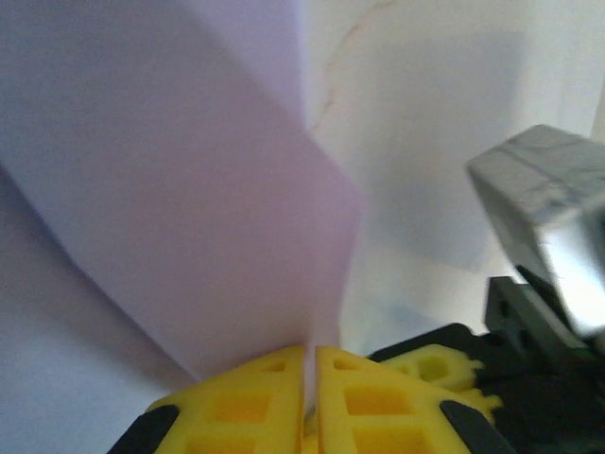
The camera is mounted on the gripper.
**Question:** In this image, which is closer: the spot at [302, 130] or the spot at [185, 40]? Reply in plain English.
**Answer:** The spot at [185, 40] is nearer the lens.

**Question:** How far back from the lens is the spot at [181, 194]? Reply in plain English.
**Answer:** Estimated at 7.5 centimetres.

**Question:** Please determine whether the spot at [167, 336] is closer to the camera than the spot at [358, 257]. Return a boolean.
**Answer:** True

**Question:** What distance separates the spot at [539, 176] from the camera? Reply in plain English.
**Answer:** That's 8.4 centimetres.

